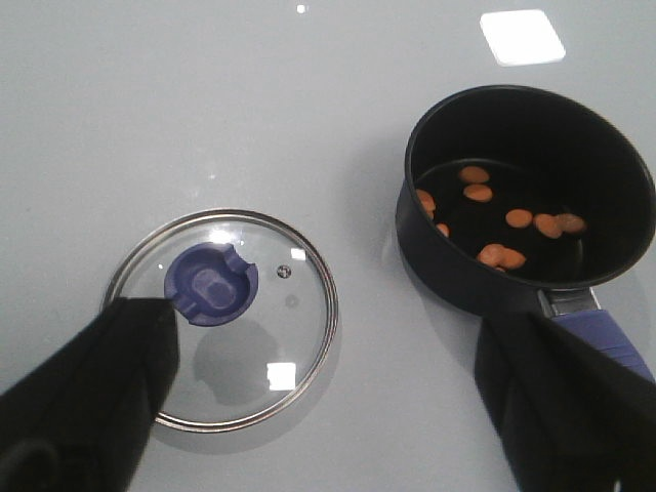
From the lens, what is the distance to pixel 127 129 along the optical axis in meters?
0.466

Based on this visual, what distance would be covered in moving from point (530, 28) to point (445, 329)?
370 mm

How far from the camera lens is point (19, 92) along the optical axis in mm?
482

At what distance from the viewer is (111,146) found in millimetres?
455

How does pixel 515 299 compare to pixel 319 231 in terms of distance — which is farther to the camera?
pixel 319 231

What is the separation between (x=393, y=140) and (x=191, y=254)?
22.4cm

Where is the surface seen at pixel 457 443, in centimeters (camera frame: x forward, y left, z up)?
(34.3, -8.7, -14.9)

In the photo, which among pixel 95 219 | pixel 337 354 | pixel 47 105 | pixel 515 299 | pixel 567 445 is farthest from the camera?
pixel 47 105

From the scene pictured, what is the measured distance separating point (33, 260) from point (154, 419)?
0.356 meters

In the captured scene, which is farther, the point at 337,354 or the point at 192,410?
the point at 337,354

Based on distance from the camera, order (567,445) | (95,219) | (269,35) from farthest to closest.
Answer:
(269,35)
(95,219)
(567,445)

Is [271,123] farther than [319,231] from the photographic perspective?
Yes

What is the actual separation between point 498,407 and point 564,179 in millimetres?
377

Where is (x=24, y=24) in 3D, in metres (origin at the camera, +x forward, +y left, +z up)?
(0.532, 0.320, 0.209)

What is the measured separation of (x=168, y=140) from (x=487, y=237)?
294 mm

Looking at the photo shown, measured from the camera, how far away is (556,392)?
3.14 inches

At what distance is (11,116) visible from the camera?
467mm

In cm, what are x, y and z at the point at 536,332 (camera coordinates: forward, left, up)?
(9.4, -3.9, -2.0)

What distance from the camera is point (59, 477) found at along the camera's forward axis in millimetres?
68

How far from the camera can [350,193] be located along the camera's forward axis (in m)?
0.440

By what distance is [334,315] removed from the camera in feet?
1.231

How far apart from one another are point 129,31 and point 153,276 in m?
0.289

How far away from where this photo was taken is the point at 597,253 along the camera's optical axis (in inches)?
15.24
